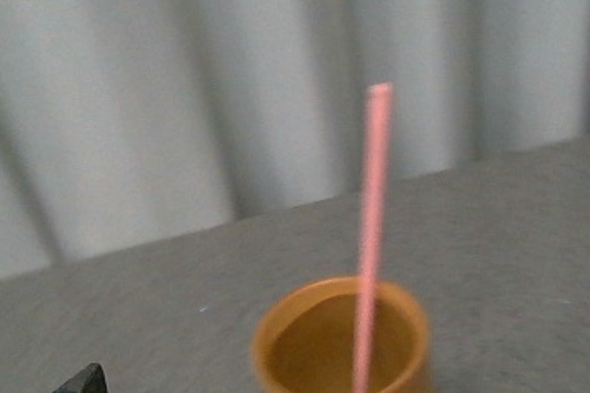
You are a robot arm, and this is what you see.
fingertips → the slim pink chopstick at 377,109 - 17.3 cm
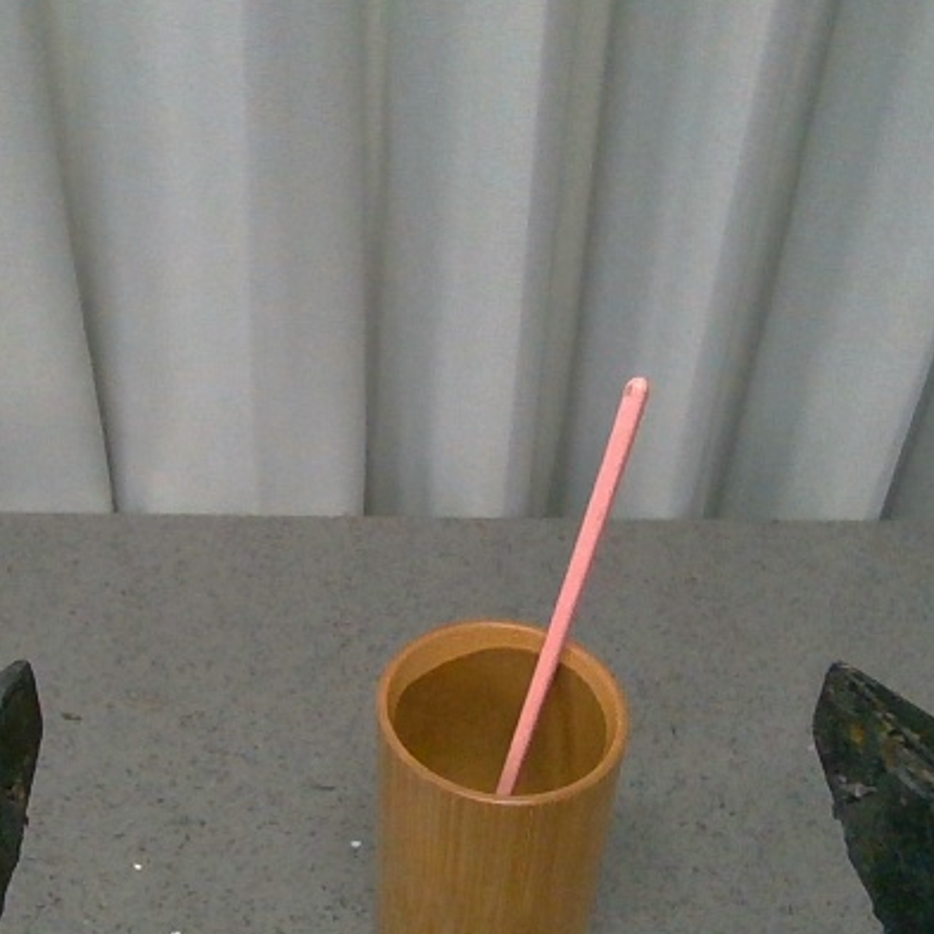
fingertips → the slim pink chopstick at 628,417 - 19.7 cm
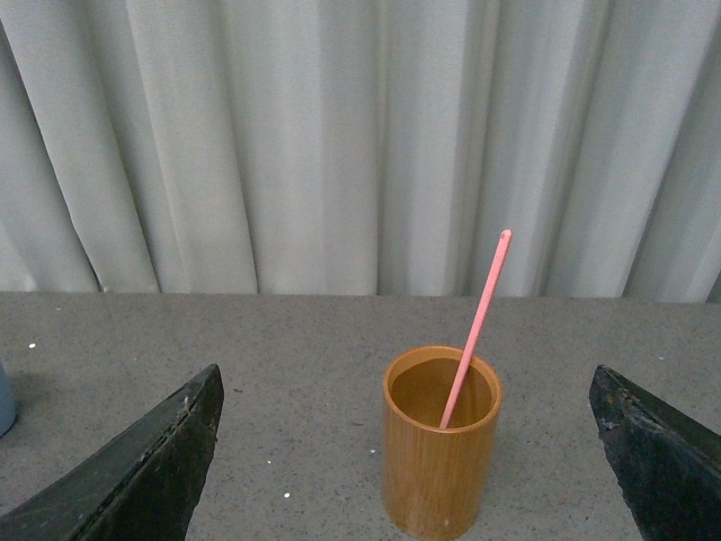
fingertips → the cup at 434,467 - 22.0 cm
